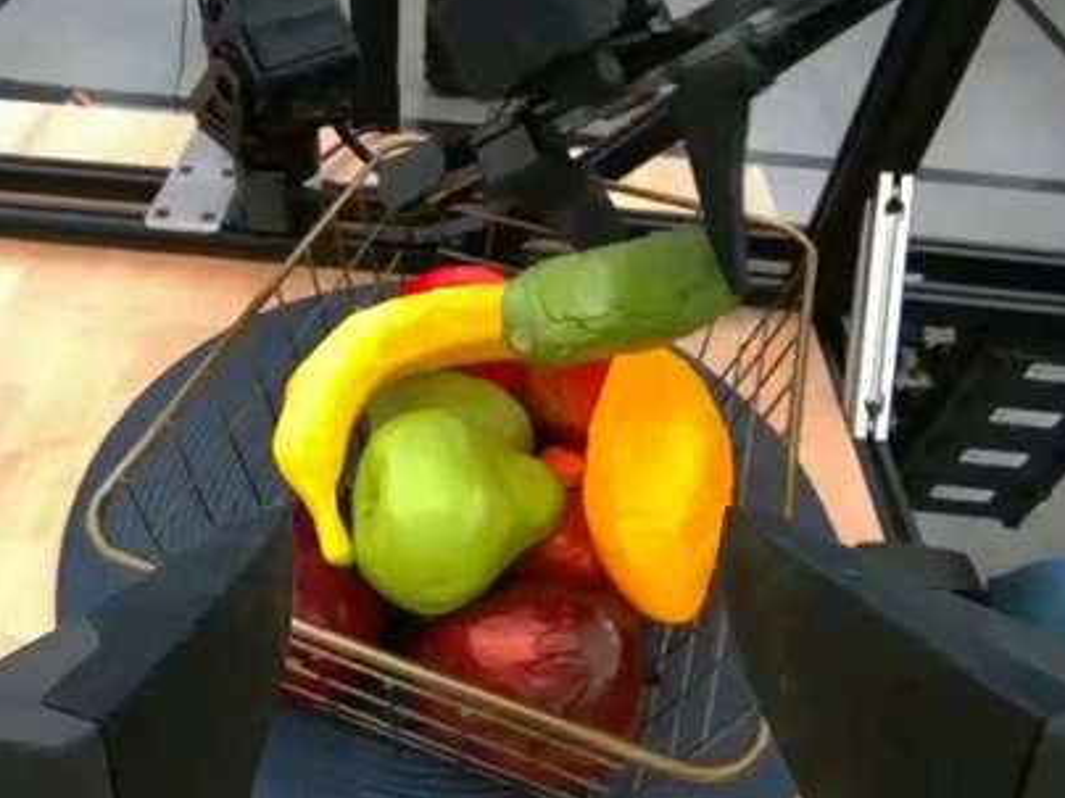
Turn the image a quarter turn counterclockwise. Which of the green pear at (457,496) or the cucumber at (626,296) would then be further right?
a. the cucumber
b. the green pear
b
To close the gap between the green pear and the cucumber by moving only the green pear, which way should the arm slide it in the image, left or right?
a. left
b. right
b
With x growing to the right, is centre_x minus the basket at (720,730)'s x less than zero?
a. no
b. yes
b
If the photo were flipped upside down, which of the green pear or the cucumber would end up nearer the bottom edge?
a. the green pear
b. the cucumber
b
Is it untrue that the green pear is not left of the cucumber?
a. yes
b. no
a
